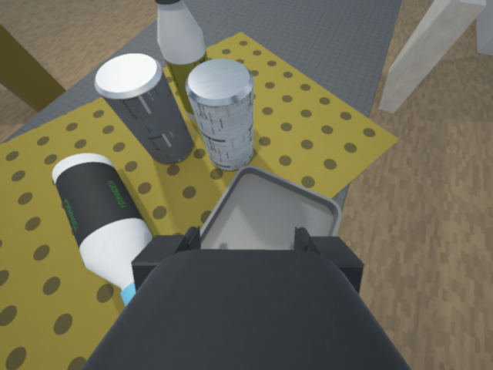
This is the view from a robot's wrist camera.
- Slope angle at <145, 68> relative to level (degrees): 0 deg
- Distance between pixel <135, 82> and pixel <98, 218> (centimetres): 13 cm
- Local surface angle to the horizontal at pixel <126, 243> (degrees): 43 deg
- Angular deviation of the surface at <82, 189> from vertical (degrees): 84 deg
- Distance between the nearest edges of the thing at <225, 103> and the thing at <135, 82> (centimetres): 3 cm
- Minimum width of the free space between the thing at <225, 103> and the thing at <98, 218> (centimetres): 11 cm
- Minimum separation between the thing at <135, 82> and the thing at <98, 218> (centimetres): 4 cm
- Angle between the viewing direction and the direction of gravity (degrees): 26 deg
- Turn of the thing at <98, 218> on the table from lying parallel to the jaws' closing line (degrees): 52 deg
